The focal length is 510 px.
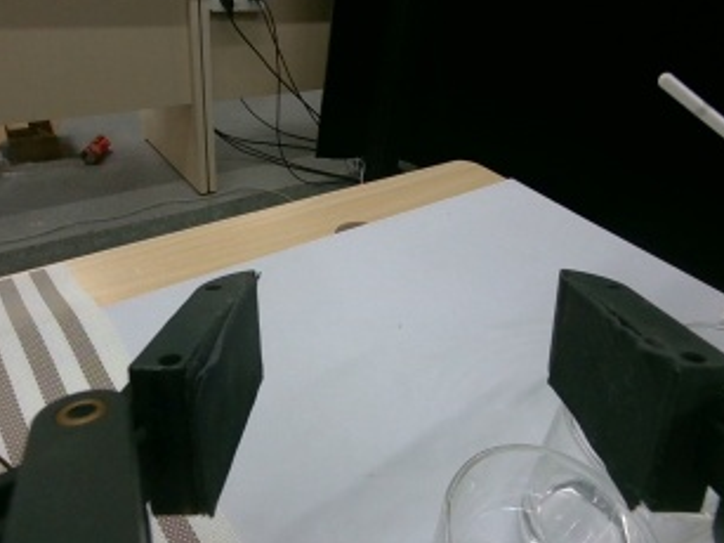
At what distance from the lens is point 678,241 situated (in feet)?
3.666

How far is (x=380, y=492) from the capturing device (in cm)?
26.2

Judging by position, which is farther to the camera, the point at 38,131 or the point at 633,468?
the point at 38,131

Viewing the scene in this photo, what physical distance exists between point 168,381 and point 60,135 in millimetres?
2387

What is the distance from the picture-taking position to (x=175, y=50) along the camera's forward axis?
1509mm

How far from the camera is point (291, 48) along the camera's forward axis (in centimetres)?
169.5

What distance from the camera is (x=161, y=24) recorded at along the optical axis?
4.712 feet

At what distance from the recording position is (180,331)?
0.077 meters

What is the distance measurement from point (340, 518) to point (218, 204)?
5.436 feet

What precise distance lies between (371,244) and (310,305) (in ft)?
0.328

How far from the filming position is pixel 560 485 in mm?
195

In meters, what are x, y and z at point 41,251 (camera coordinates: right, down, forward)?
(-0.920, -0.058, 1.467)

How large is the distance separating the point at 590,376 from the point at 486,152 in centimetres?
143.7

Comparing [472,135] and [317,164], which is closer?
[472,135]

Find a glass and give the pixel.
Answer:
(529,508)

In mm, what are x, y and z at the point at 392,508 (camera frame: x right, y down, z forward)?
(15, 119, 256)

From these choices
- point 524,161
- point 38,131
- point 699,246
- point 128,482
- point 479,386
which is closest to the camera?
point 128,482

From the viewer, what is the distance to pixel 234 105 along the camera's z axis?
8.324 feet
